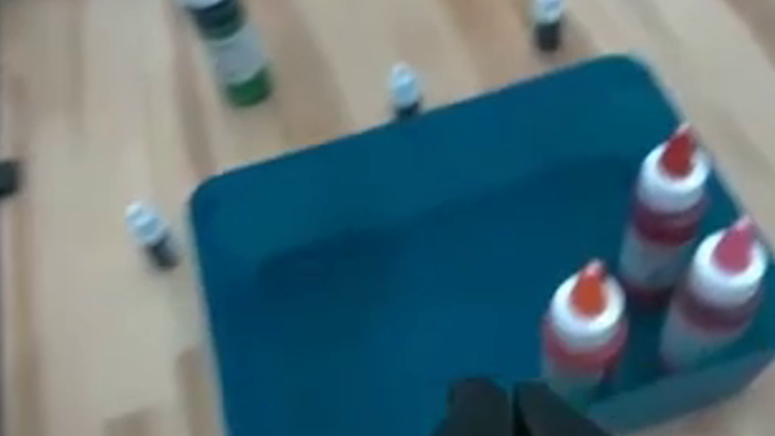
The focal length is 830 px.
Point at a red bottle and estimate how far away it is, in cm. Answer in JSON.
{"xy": [669, 188], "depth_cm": 35.6}
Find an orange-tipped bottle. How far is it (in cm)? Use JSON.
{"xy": [586, 320], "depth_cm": 32.4}
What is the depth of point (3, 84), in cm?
59.1
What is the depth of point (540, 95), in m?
0.447
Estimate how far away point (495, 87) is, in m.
0.536
